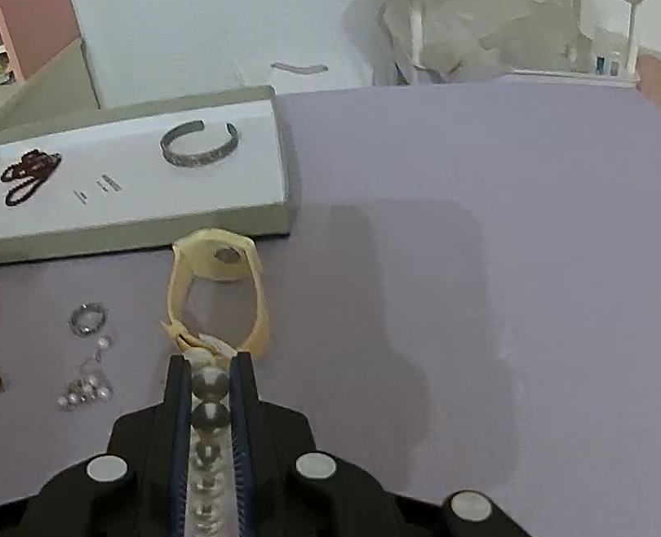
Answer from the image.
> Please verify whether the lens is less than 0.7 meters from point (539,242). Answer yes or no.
Yes.
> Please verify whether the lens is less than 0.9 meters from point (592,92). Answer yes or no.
Yes.
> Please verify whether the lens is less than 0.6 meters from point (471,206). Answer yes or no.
Yes.
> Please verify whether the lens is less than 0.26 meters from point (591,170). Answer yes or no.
No.
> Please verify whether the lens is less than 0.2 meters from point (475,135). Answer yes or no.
No.
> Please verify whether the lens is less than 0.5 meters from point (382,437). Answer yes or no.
Yes.
